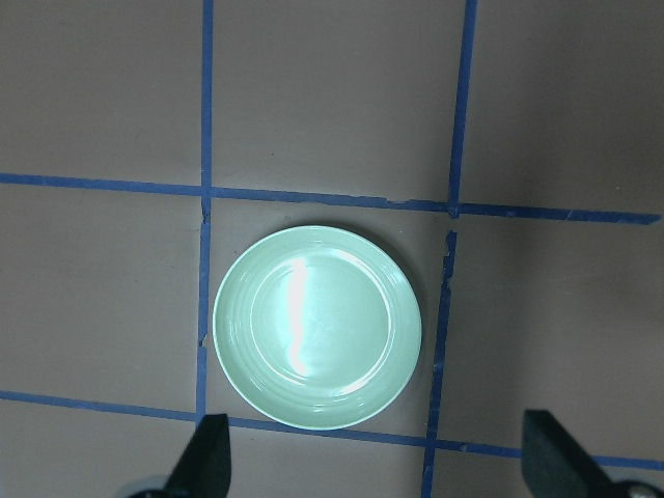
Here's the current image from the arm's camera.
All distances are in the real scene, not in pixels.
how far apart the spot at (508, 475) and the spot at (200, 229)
approximately 40.4 cm

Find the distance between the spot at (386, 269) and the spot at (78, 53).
approximately 37.0 cm

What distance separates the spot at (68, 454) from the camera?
approximately 53.9 cm

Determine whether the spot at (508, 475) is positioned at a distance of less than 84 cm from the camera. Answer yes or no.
yes

